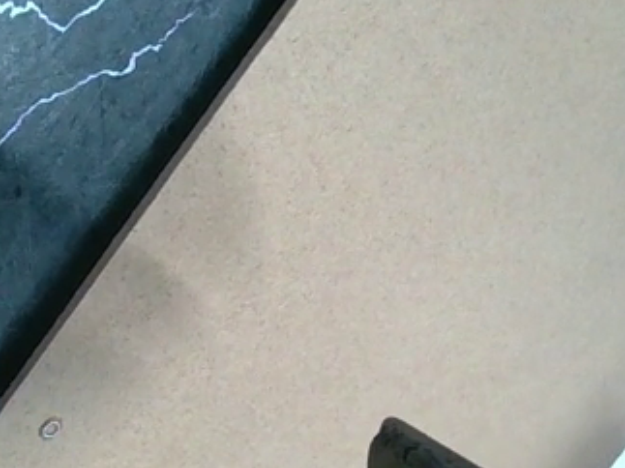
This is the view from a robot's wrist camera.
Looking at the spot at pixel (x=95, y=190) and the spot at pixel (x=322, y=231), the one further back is the spot at pixel (x=322, y=231).
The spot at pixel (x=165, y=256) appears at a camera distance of 15 centimetres.
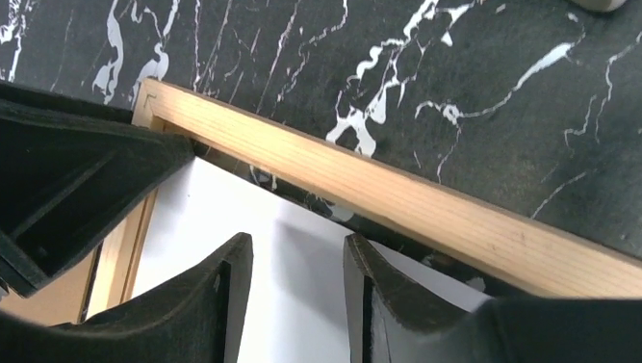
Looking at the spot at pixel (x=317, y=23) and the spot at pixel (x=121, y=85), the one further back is the spot at pixel (x=121, y=85).
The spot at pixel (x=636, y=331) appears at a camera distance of 3 centimetres.
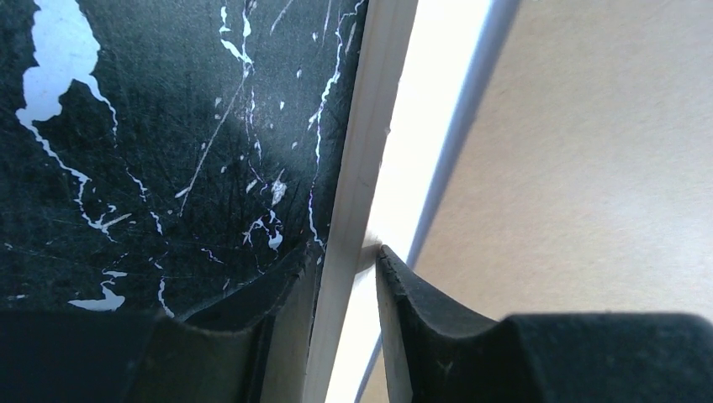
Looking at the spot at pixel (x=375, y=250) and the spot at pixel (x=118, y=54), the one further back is the spot at pixel (x=375, y=250).
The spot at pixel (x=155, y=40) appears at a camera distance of 8 centimetres.
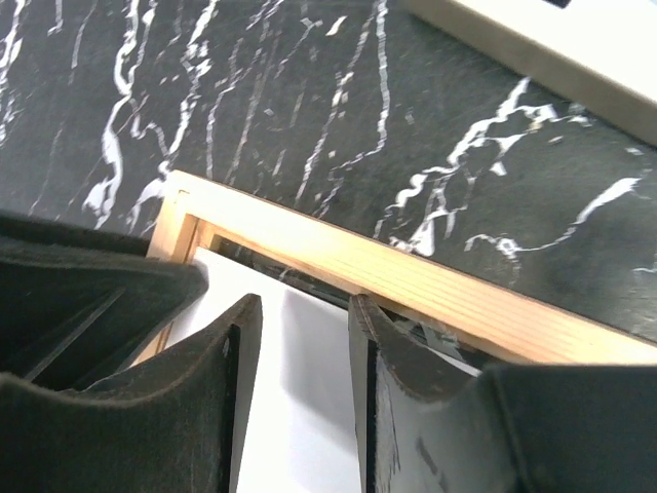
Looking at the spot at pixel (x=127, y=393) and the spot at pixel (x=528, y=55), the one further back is the spot at pixel (x=528, y=55).
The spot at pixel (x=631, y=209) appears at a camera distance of 13 centimetres.
